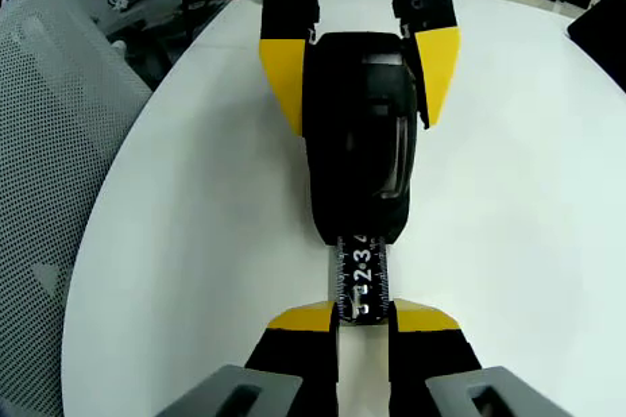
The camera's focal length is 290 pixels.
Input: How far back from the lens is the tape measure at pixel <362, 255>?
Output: 128 millimetres
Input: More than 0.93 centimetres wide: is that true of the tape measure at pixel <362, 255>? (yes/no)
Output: yes
